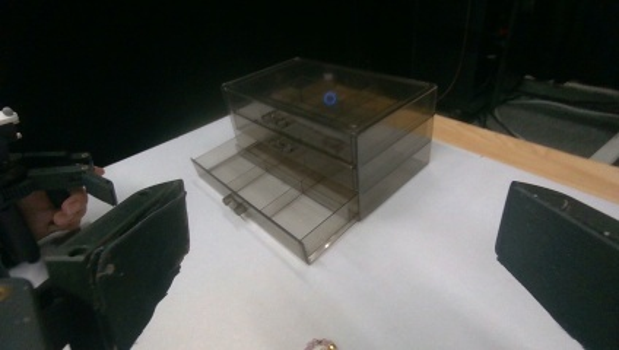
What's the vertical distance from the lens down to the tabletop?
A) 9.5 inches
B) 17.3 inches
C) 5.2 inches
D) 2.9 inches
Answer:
A
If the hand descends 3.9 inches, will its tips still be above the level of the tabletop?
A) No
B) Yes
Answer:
B
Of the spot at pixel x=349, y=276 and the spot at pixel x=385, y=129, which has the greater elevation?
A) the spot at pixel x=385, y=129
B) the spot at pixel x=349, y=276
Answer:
A
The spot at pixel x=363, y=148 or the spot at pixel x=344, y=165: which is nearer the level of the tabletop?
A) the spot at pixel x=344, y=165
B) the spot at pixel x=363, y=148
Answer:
A
